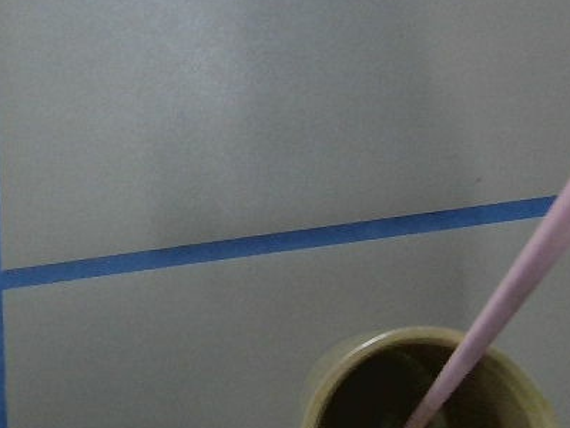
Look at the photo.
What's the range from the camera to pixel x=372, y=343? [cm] ~21.5 cm
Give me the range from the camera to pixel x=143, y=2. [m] ~0.370 m
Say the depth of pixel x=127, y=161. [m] ~0.355 m
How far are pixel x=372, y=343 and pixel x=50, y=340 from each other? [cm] ~19.6 cm
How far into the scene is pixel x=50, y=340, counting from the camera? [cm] ~33.9 cm
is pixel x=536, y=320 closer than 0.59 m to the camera yep
